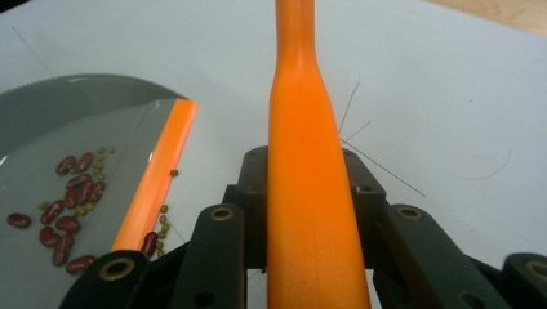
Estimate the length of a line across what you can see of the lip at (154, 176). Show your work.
Real size ≈ 1.8 cm
Edges: (144, 172), (169, 183)
Apparent size = √((169 - 144)² + (183 - 172)²) = 27 px
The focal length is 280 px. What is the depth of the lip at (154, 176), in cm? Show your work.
Distance from the camera = focal length × real size / apparent size = 280 × 1.8 / 27 = 18.7 cm
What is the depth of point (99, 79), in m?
0.220
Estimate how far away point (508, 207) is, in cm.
15.3
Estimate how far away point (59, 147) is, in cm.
21.1
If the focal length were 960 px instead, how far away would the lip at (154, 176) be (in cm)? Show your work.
Distance from the camera = focal length × real size / apparent size = 960 × 1.8 / 27 = 64.0 cm
